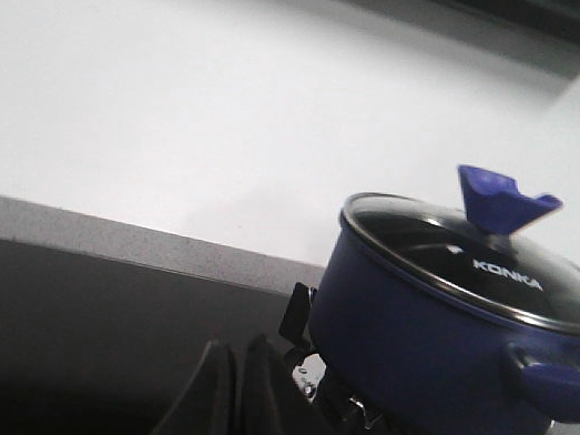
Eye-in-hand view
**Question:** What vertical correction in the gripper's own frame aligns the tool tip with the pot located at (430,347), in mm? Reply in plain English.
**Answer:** For the arm to point straight at the pot located at (430,347), its up/down shift in gripper coordinates is 87 mm down.

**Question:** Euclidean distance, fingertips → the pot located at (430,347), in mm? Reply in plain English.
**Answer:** Distance from the claw tips to the pot located at (430,347) is estimated at 196 mm.

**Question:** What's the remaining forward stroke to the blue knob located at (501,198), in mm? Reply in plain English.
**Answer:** The approach-axis offset between the TCP and the blue knob located at (501,198) is 196 mm.

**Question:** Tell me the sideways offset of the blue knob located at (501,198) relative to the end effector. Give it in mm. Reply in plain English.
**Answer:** Lining my fingers up with the blue knob located at (501,198) takes a sideways move of 149 mm right.

